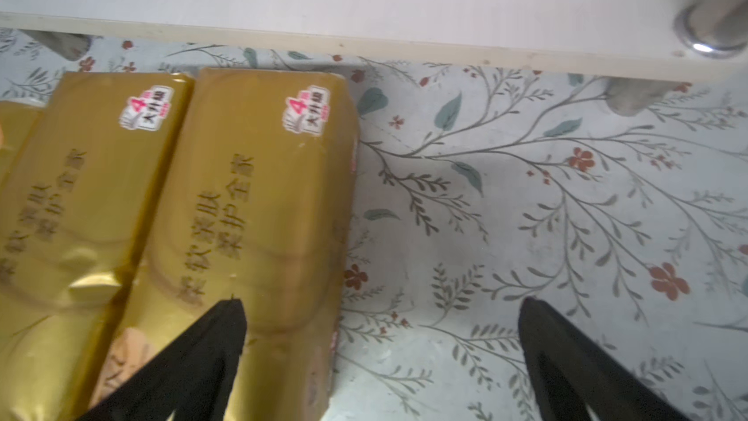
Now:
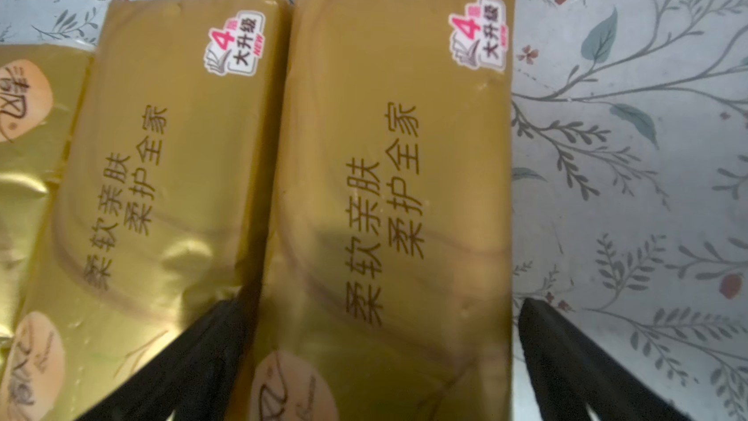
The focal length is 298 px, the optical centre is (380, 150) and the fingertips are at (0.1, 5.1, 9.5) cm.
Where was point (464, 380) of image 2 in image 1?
[255, 347]
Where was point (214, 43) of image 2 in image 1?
[131, 107]
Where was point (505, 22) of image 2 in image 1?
[328, 103]
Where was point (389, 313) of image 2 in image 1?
[209, 298]
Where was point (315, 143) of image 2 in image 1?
[183, 179]
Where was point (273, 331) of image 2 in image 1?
[129, 315]
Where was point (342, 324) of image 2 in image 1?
[173, 306]
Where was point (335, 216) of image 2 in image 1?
[183, 231]
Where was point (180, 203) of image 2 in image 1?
[82, 220]
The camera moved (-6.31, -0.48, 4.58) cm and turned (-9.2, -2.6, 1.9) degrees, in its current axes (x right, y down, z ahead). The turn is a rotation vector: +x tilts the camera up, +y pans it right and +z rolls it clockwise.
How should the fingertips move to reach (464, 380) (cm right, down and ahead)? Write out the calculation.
In image 1: (255, 347)
Lens distortion: small
Corrected for the turn = (255, 347) rotated by (9.2, 2.6, -1.9) degrees = (286, 285)
Disparity in x = 286 - 464 = -178 px
Pixels from centre = 286 - 380 = -94 px
Depth = (focal length * move right - pixels from centre * move ahead) / disparity = (298 * (-6.31) - (-94) * 4.58) / (-178) = (-1880.38 - (-430.52)) / (-178) = -1449.86 / (-178) = 8.1 cm
Right of the camera ≈ 2.3 cm
Down from the camera ≈ 5.9 cm
Offset = (right, down, depth) - fingertips = (2.3, 5.9, 8.1) - (0.1, 5.1, 9.5) = (2.2, 0.8, -1.4) cm
Between the fingers? maybe
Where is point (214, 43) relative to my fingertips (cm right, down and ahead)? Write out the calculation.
In image 1: (131, 107)
Lens distortion: small
Corrected for the turn = (131, 107) rotated by (9.2, 2.6, -1.9) degrees = (143, 67)
Disparity in x = 143 - 214 = -71 px
Pixels from centre = 143 - 380 = -237 px
Depth = (focal length * move right - pixels from centre * move ahead) / disparity = (298 * (-6.31) - (-237) * 4.58) / (-71) = (-1880.38 - (-1085.46)) / (-71) = -794.92 / (-71) = 11.2 cm
Right of the camera ≈ -6.3 cm
Down from the camera ≈ -3.7 cm
Offset = (right, down, depth) - fingertips = (-6.3, -3.7, 11.2) - (0.1, 5.1, 9.5) = (-6.4, -8.8, 1.7) cm
Between the fingers? no
